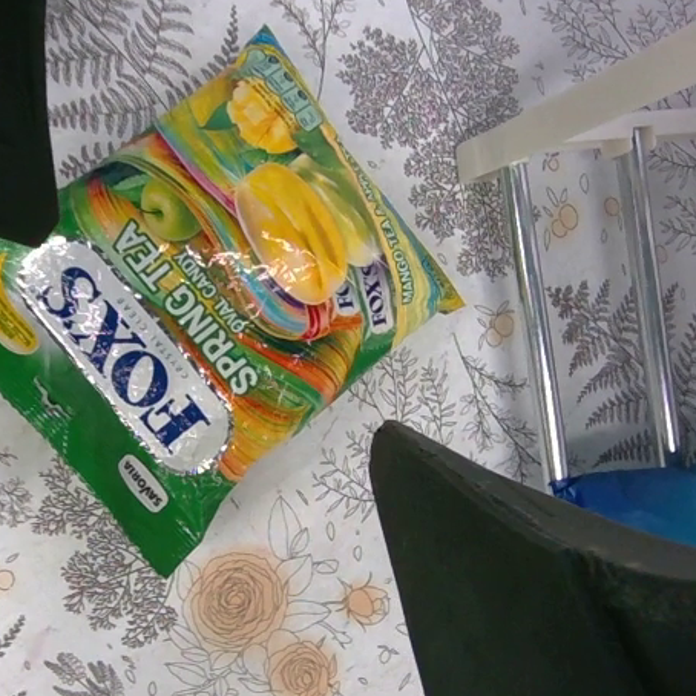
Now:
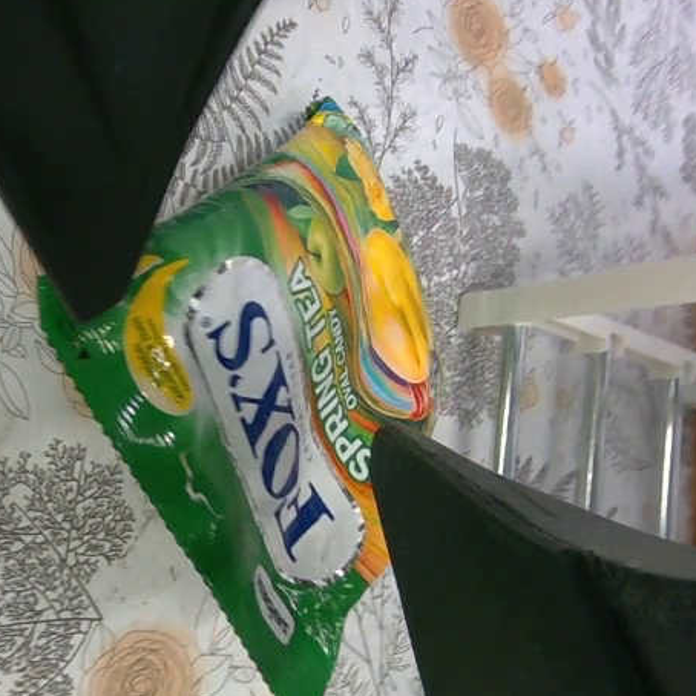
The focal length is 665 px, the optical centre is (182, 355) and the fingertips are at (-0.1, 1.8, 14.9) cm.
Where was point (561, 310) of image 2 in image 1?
[556, 135]
